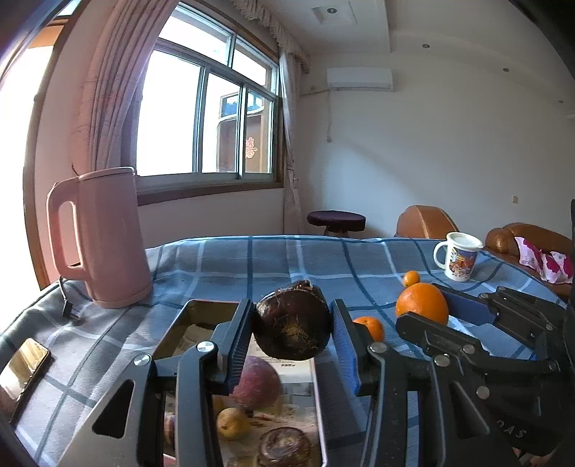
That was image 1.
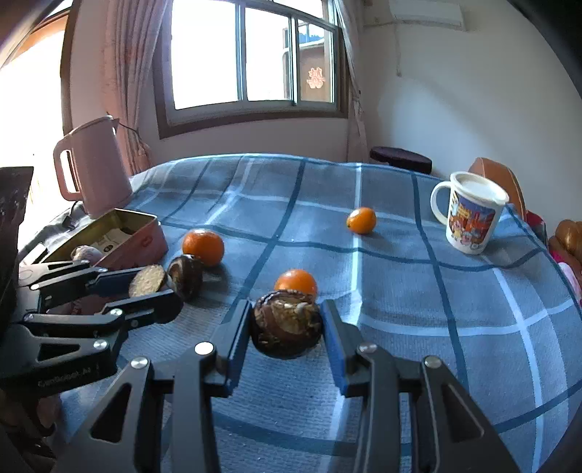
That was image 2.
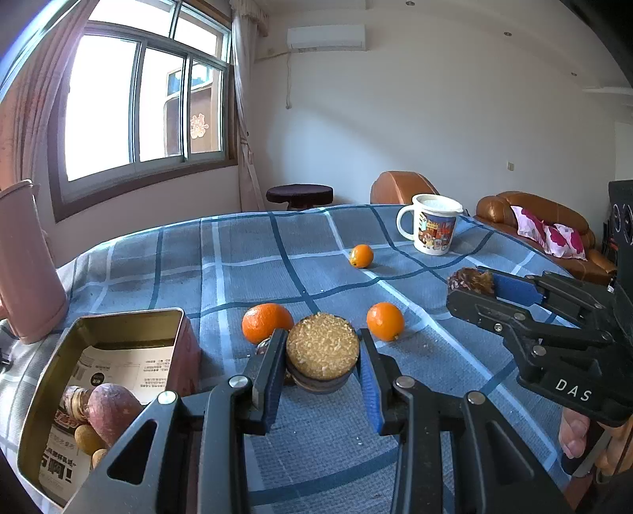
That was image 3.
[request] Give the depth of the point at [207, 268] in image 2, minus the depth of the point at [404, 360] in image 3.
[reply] 3.1 cm.
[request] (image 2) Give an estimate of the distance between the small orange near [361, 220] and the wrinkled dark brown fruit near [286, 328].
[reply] 21.2 cm.
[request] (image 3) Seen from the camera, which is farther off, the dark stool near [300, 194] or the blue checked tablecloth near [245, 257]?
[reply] The dark stool.
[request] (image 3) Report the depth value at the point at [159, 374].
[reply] 17.3 cm.
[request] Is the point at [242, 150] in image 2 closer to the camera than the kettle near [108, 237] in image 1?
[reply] No.
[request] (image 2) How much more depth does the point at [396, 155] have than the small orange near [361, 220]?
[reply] 143.4 cm.
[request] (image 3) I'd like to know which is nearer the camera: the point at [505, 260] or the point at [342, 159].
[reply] The point at [505, 260].
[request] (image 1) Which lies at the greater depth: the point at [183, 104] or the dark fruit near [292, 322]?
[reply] The point at [183, 104].
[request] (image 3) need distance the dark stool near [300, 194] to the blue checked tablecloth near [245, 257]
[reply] 177.3 cm.
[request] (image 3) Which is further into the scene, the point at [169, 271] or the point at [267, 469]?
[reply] The point at [169, 271].
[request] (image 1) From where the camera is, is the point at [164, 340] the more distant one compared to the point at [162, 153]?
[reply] No.
